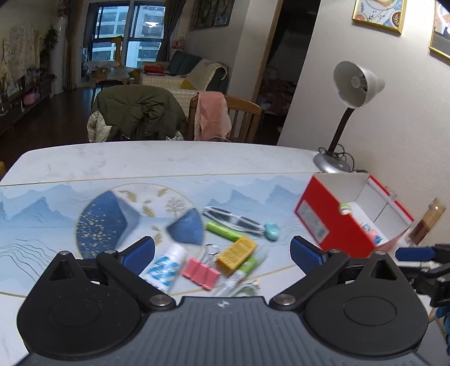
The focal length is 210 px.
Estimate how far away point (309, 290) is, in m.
0.06
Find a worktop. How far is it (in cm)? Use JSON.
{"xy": [168, 160], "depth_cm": 54.9}
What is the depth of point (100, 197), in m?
0.39
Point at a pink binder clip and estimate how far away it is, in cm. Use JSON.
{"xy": [200, 274], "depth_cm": 29.8}
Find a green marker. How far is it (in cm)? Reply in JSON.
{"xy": [222, 230], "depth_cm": 38.0}
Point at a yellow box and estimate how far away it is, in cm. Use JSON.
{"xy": [236, 255], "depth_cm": 32.2}
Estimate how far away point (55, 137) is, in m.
1.89
